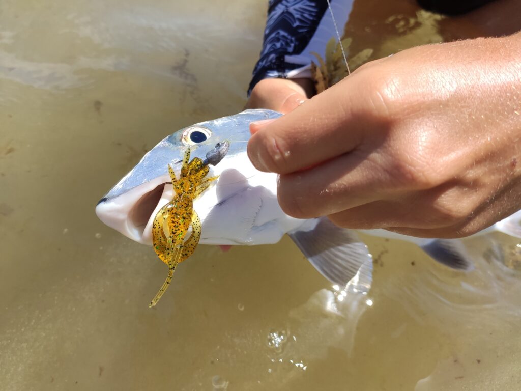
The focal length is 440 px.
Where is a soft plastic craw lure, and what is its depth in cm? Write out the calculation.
Location: (182, 212)
Opposite edges: (150, 305), (219, 143)
Span in the image = sqrt((219 - 150)**2 + (305 - 143)**2) = 176 px
True span ~ 8.0 cm
Distance from the camera = focal length * true span / span in the image = 440 * 8.0 / 176 = 20.0 cm
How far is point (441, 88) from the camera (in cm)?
15.9
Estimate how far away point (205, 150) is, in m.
0.216
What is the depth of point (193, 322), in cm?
29.0
